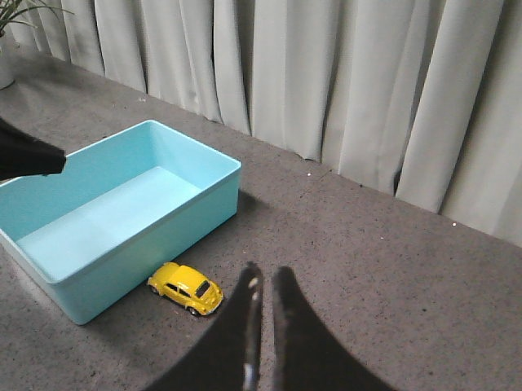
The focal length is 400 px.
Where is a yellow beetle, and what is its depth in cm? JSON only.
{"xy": [180, 283], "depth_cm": 52.8}
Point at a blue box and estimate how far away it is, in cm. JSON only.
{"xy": [90, 230], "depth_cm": 65.5}
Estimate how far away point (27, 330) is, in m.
0.51
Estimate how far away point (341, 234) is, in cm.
65.5
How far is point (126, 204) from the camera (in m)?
0.70
